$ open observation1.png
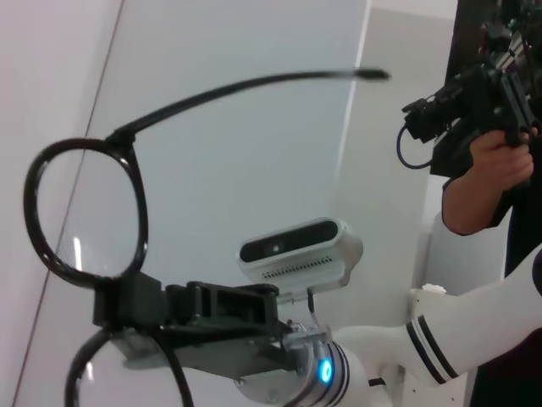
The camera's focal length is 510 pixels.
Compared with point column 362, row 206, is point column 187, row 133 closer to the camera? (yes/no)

Yes.

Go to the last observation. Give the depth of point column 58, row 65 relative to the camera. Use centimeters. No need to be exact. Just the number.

73

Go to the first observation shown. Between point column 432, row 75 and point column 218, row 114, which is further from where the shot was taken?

point column 432, row 75

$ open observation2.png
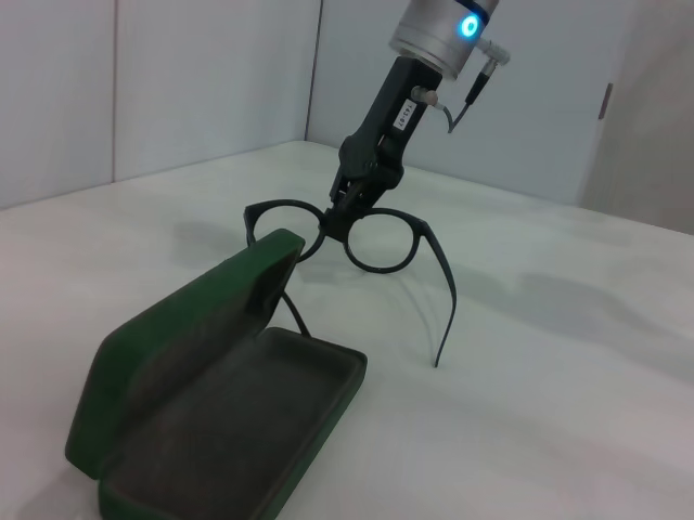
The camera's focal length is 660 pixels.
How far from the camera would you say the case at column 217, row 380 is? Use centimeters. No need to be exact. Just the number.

35

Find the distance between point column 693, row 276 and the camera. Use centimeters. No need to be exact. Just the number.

65

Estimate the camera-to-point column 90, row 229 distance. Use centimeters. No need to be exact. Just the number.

54

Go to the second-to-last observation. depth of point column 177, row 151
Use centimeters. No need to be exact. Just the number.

81

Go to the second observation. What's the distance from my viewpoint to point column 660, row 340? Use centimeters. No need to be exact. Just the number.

50

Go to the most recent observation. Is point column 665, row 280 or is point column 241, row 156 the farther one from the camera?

point column 241, row 156

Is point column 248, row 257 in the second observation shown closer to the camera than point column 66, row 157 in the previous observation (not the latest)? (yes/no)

Yes.

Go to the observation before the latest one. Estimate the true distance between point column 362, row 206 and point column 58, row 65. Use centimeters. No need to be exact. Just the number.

124

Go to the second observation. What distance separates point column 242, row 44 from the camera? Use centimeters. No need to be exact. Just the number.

76

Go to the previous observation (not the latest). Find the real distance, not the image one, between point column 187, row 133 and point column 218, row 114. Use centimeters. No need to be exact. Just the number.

6

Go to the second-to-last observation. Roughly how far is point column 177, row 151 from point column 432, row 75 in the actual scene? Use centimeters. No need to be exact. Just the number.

130

